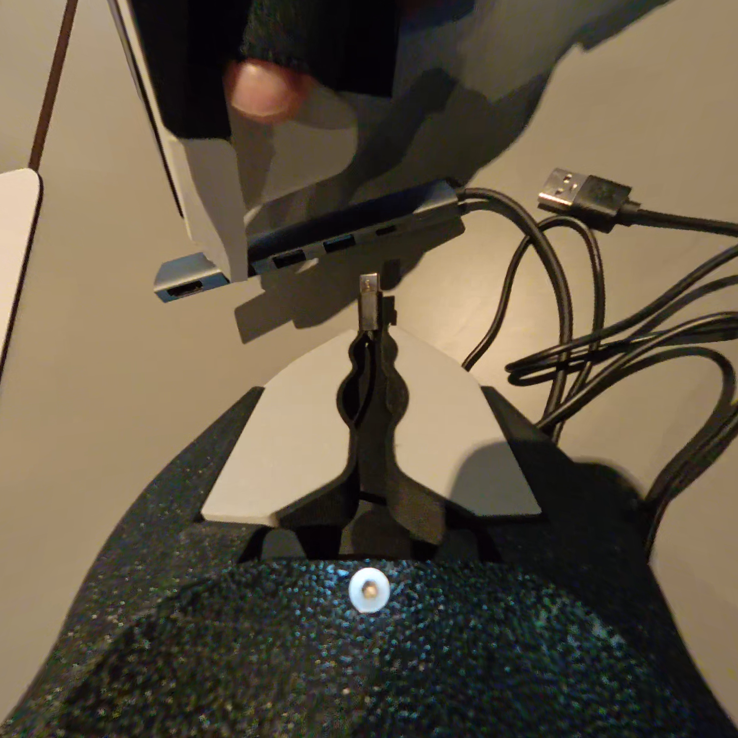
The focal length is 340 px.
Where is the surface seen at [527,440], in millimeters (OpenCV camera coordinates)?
(38, 17, 81)

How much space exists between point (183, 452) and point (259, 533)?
0.028 metres

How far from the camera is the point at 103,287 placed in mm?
233

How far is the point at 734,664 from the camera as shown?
3.85 inches

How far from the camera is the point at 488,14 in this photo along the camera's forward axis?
14.9 centimetres

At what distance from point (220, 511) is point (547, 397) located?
0.112m

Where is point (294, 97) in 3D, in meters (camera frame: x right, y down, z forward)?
(-0.018, -0.066, 0.082)

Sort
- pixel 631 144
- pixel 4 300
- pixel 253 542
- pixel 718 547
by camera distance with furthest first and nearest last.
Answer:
1. pixel 4 300
2. pixel 631 144
3. pixel 718 547
4. pixel 253 542

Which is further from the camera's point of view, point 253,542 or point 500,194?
point 500,194

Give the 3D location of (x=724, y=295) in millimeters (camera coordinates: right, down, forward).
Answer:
(115, -24, 107)

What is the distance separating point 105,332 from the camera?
0.744 ft

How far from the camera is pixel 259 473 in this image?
2.85 inches

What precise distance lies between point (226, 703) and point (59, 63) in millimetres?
476

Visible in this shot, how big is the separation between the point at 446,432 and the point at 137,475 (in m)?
0.199

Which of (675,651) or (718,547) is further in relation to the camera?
(718,547)

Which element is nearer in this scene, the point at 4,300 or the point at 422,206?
the point at 422,206

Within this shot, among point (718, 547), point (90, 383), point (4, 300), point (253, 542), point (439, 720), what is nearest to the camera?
point (439, 720)

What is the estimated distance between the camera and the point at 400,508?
0.241ft

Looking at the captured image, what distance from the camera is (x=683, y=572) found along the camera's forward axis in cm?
10.4

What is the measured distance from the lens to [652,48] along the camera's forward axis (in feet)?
0.402

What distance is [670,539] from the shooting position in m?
0.106

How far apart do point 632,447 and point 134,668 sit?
0.137 meters

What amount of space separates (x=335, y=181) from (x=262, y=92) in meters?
0.098
